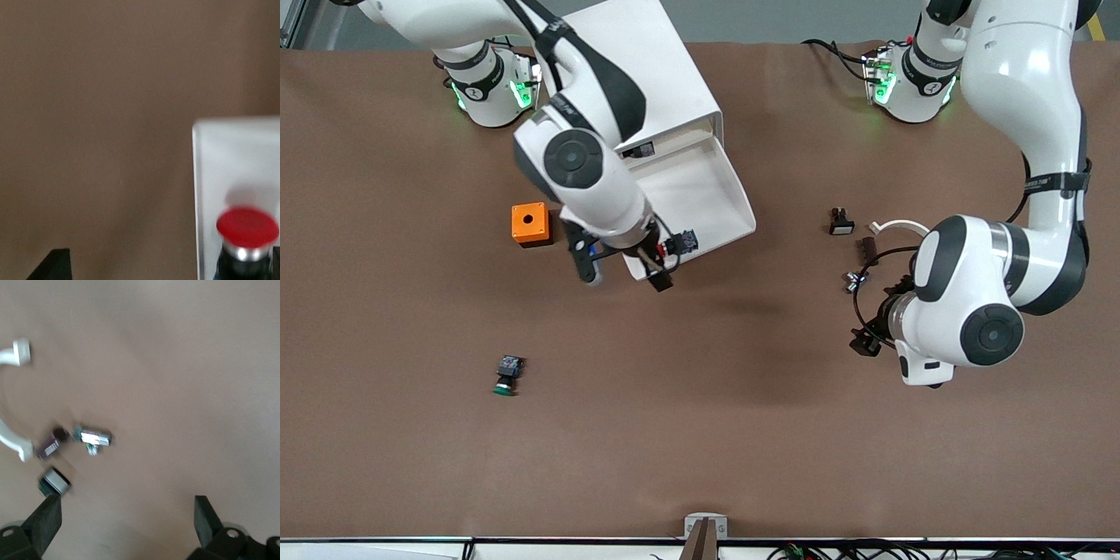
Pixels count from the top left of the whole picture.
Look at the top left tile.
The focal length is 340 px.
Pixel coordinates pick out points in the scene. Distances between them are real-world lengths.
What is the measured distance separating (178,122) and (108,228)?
0.156 m

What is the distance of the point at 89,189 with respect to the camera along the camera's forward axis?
0.409 metres

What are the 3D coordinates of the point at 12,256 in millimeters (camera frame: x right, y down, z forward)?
(-155, 143, 455)

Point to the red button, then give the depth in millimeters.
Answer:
[247, 226], 215 millimeters

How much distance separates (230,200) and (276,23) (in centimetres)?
19.7

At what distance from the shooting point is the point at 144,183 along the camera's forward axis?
1.303ft

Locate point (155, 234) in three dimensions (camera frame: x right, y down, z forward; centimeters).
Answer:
(2.0, 11.3, 41.7)

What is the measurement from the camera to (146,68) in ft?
1.162

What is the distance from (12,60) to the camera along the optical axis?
372mm

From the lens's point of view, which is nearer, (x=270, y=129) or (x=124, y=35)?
(x=270, y=129)

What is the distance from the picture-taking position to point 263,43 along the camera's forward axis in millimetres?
328

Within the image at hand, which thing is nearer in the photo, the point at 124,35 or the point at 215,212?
the point at 215,212

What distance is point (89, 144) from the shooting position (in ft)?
1.283

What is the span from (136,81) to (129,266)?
0.230m

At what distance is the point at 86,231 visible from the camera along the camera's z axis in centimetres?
42.9

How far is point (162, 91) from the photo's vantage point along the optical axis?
0.360 m

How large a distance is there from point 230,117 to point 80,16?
0.184m

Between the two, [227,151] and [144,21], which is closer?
[227,151]
